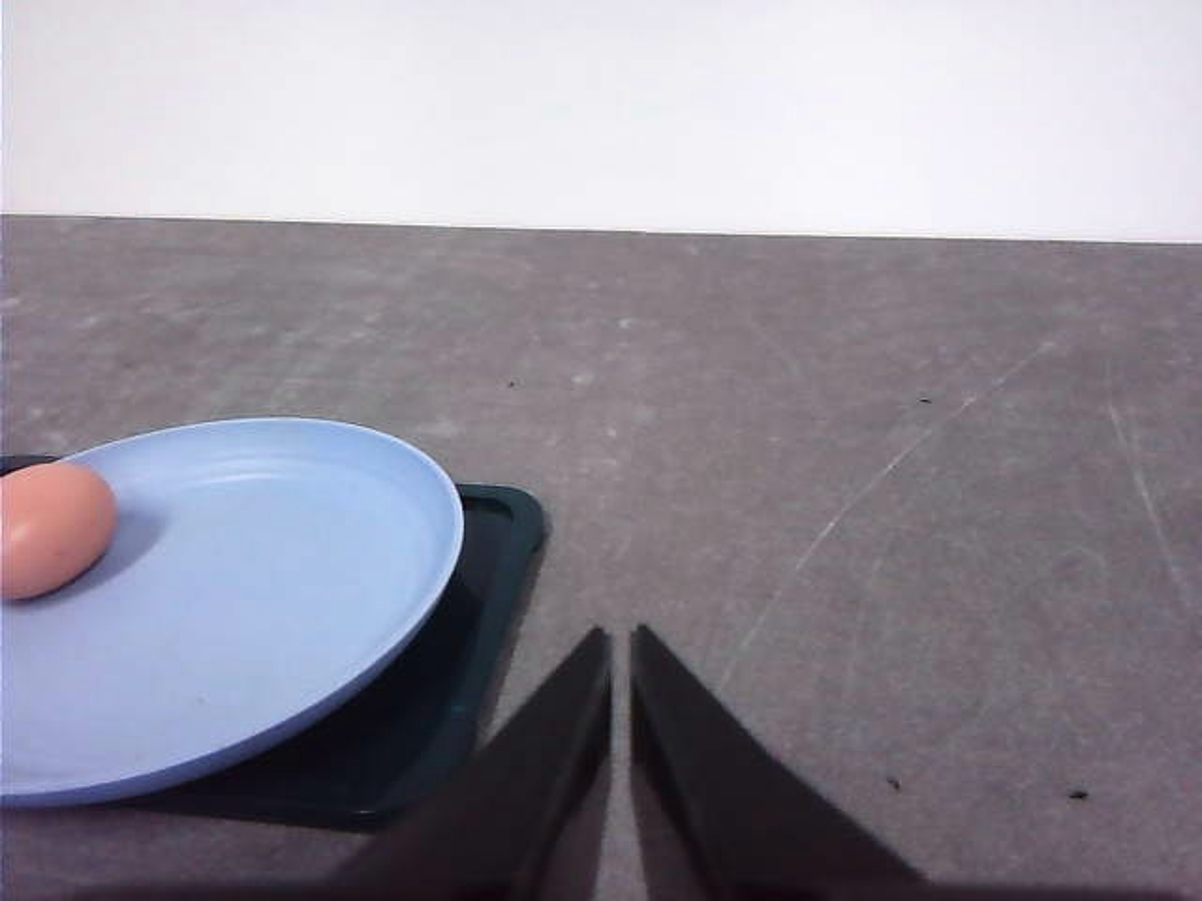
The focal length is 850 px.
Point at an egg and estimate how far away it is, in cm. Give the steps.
Position in the image: (51, 530)
Edge pixels: (59, 460), (59, 590)
Apparent size = 590 − 460 = 130 px
Real size ≈ 4.9 cm
Distance = focal length × real size ÷ apparent size = 850 × 4.9 ÷ 130 = 32.0 cm
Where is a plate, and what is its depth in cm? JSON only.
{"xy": [282, 620], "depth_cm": 30.4}
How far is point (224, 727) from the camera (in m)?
0.265
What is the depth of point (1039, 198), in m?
0.672
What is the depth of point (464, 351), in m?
0.517
